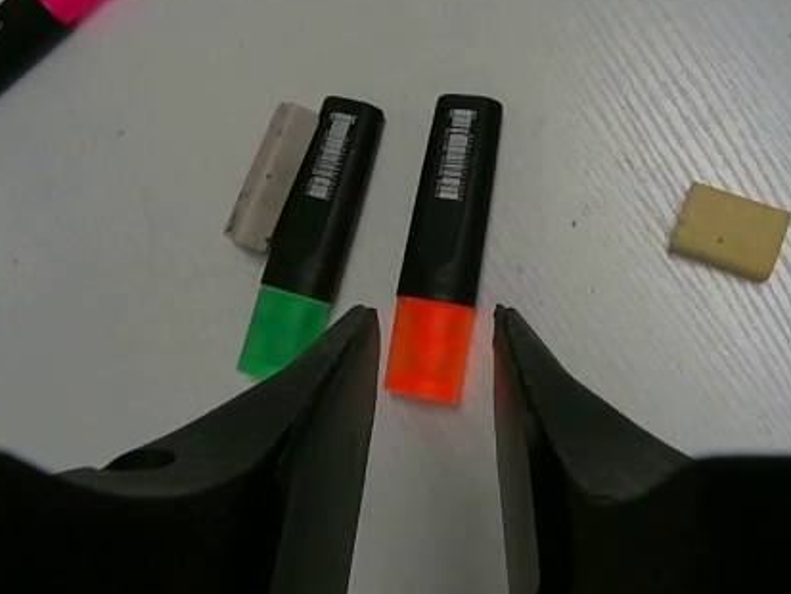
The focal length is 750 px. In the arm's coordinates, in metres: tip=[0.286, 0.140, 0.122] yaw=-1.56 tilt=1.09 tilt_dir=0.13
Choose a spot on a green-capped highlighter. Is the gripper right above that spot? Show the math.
Green-capped highlighter: at (309, 246)
Where the gripper would land: (519, 351)
Offset right in the picture ≈ -0.072 m
Offset up in the picture ≈ 0.036 m
Picture right, in the arm's axes = (cos(yaw), sin(yaw)) = (cos(-1.56), sin(-1.56)) = (0.011, -1.000)
Picture up, in the arm's axes = (-sin(yaw), cos(yaw)) = (1.000, 0.011)
Move = offset right × picture right + offset up × picture up = -0.072 × (0.011, -1.000) + 0.036 × (1.000, 0.011) = (0.035, 0.072) m
New position = tip + move = (0.286, 0.140) + (0.035, 0.072) = (0.321, 0.212) m
Distance to move = √(0.035² + 0.072²) = 0.080 m
Lined up (within 0.02 m)? 0.080 ≥ 0.02, so no
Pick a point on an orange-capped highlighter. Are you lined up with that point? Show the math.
Orange-capped highlighter: at (437, 288)
Where the gripper would land: (519, 351)
Offset right in the picture ≈ -0.025 m
Offset up in the picture ≈ 0.020 m
Picture right, in the arm's axes = (cos(yaw), sin(yaw)) = (cos(-1.56), sin(-1.56)) = (0.011, -1.000)
Picture up, in the arm's axes = (-sin(yaw), cos(yaw)) = (1.000, 0.011)
Move = offset right × picture right + offset up × picture up = -0.025 × (0.011, -1.000) + 0.020 × (1.000, 0.011) = (0.020, 0.025) m
New position = tip + move = (0.286, 0.140) + (0.020, 0.025) = (0.306, 0.165) m
Distance to move = √(0.020² + 0.025²) = 0.032 m
Lined up (within 0.02 m)? 0.032 ≥ 0.02, so no
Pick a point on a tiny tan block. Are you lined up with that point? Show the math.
Tiny tan block: at (736, 232)
Where the gripper would land: (519, 351)
Offset right in the picture ≈ 0.071 m
Offset up in the picture ≈ 0.036 m
Picture right, in the arm's axes = (cos(yaw), sin(yaw)) = (cos(-1.56), sin(-1.56)) = (0.011, -1.000)
Picture up, in the arm's axes = (-sin(yaw), cos(yaw)) = (1.000, 0.011)
Move = offset right × picture right + offset up × picture up = 0.071 × (0.011, -1.000) + 0.036 × (1.000, 0.011) = (0.037, -0.071) m
New position = tip + move = (0.286, 0.140) + (0.037, -0.071) = (0.323, 0.069) m
Distance to move = √(0.037² + (-0.071)²) = 0.080 m
Lined up (within 0.02 m)? 0.080 ≥ 0.02, so no
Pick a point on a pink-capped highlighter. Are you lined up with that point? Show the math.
Pink-capped highlighter: at (37, 16)
Where the gripper would land: (519, 351)
Offset right in the picture ≈ -0.200 m
Offset up in the picture ≈ 0.138 m
Picture right, in the arm's axes = (cos(yaw), sin(yaw)) = (cos(-1.56), sin(-1.56)) = (0.011, -1.000)
Picture up, in the arm's axes = (-sin(yaw), cos(yaw)) = (1.000, 0.011)
Move = offset right × picture right + offset up × picture up = -0.200 × (0.011, -1.000) + 0.138 × (1.000, 0.011) = (0.136, 0.202) m
New position = tip + move = (0.286, 0.140) + (0.136, 0.202) = (0.422, 0.342) m
Distance to move = √(0.136² + 0.202²) = 0.244 m
Lined up (within 0.02 m)? 0.244 ≥ 0.02, so no
